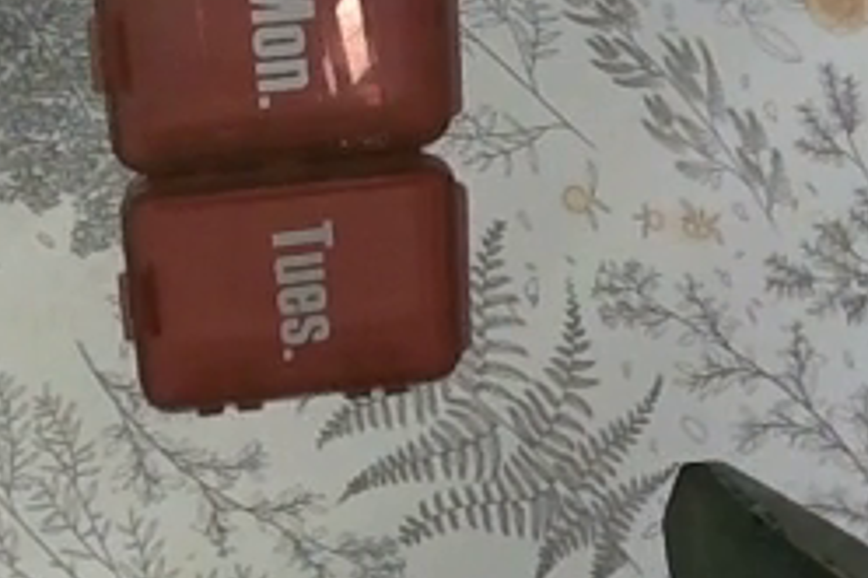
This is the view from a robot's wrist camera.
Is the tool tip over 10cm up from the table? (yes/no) yes
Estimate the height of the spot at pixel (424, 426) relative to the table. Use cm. 0.0cm
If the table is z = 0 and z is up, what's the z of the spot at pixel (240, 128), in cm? 26.9cm
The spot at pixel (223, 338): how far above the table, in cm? 25.8cm
